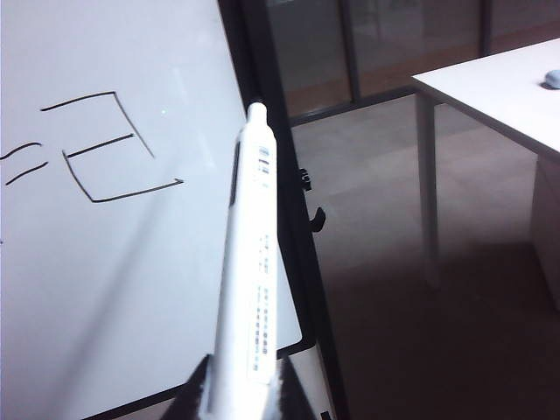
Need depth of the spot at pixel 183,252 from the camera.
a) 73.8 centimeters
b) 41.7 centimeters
b
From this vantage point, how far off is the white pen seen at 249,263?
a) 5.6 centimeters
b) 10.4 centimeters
b
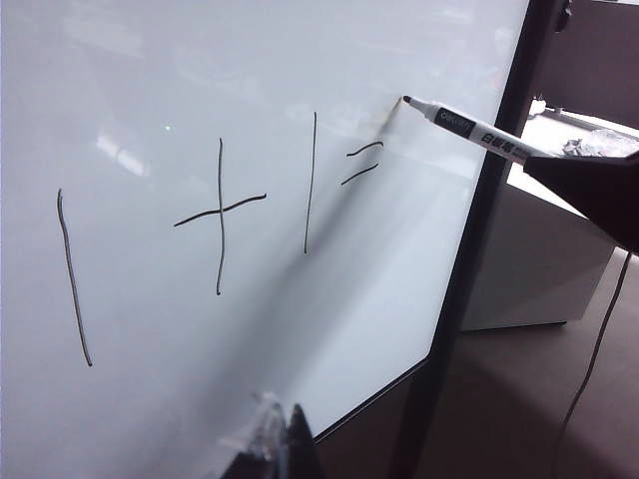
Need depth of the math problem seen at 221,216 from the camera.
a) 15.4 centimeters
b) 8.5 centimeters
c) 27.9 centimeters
c
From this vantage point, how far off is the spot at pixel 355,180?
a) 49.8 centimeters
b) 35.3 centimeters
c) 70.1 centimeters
b
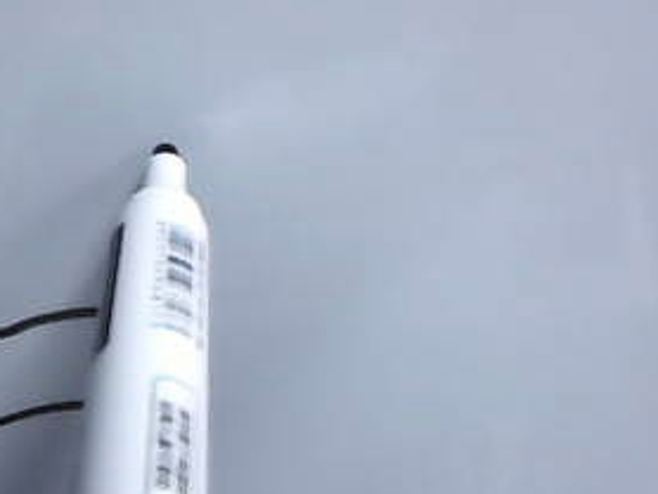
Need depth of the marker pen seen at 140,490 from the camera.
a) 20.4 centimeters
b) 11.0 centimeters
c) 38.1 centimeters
b
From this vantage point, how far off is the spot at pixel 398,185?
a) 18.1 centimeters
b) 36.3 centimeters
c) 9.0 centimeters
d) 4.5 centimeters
a
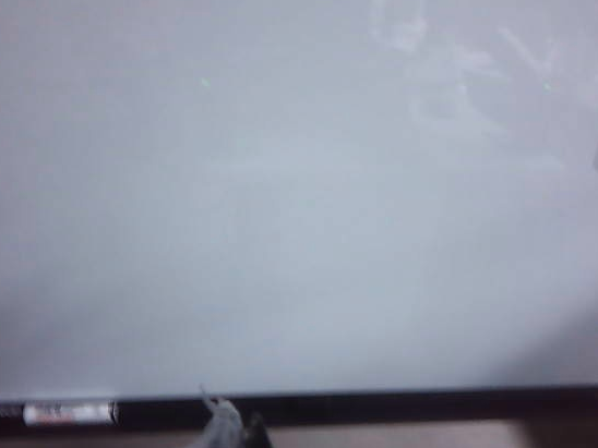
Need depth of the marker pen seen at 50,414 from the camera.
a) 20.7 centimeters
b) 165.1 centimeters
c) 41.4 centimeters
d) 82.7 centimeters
c
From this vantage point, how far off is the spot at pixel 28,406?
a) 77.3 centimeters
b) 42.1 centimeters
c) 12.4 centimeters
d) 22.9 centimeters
b
